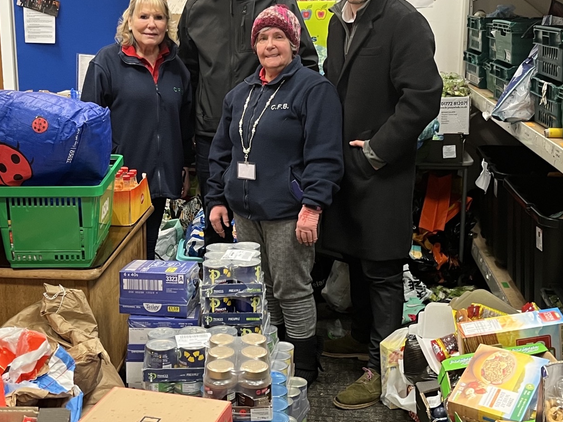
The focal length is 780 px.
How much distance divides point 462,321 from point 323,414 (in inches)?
34.4

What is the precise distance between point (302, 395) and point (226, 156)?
1.10 metres

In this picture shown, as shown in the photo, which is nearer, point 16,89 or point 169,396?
point 169,396

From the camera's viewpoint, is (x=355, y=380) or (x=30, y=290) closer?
(x=30, y=290)

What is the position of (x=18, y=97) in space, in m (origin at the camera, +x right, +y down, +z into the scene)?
(-0.74, -0.32, 2.17)

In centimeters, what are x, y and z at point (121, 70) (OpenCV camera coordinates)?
(-70, -61, 334)

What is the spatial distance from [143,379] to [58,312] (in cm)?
30

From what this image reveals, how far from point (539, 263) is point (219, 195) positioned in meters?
1.26

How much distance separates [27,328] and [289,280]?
3.79 feet

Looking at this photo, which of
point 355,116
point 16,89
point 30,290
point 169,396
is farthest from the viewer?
point 16,89

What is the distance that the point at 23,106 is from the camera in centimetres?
214

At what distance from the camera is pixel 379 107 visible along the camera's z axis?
308cm

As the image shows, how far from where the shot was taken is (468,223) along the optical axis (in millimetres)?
4291

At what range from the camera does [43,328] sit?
2182 millimetres

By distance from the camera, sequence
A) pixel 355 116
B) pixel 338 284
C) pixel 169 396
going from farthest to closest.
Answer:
pixel 338 284 → pixel 355 116 → pixel 169 396

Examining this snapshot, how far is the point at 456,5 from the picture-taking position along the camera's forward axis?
4630 millimetres

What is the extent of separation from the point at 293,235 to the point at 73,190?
3.31 ft

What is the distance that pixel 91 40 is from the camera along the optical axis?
490 cm

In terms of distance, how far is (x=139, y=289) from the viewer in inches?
93.3

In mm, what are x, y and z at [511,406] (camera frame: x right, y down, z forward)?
(549, 467, 1902)

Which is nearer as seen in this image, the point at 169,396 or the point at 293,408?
the point at 169,396

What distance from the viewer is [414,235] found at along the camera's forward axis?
4.35 meters

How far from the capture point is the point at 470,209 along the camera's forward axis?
14.5ft
